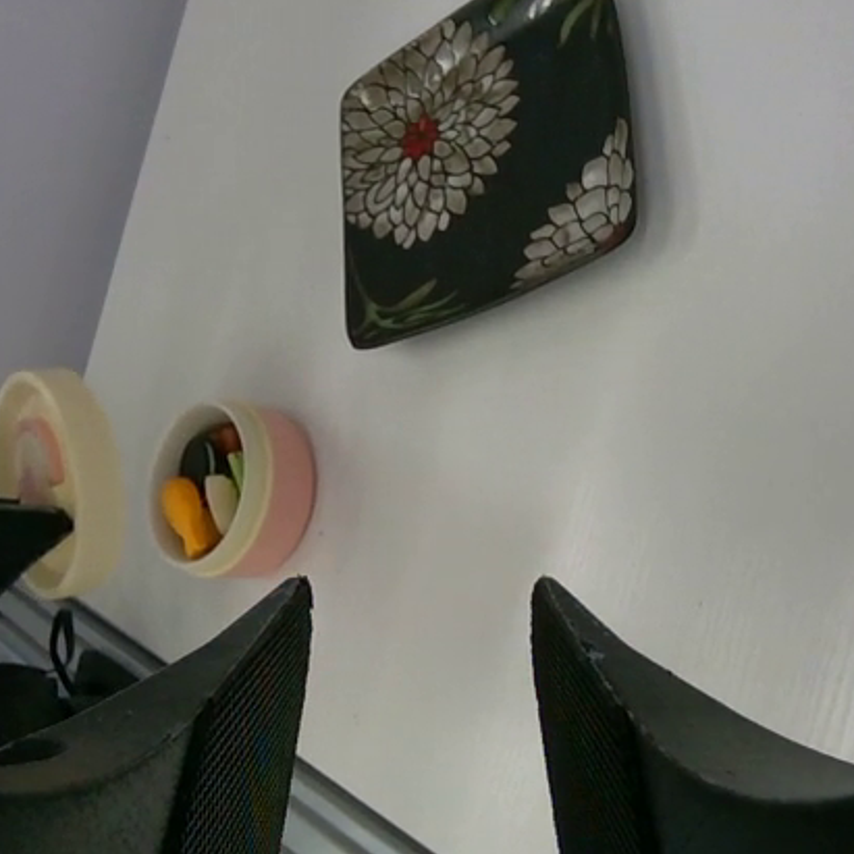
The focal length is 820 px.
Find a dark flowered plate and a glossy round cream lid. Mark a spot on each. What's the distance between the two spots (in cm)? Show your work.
Dark flowered plate: pixel (489, 161), depth ≈ 46.4 cm
Glossy round cream lid: pixel (55, 449), depth ≈ 39.1 cm
Offset across the image ≈ 27.2 cm
Depth offset = 46.4 − 39.1 = 7.3 cm
Distance = √(offset across the image² + depth offset²) = √(27.2² + 7.3²) = 28.2 cm
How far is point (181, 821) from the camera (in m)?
0.070
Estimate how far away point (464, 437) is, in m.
0.455
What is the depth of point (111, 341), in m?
0.726
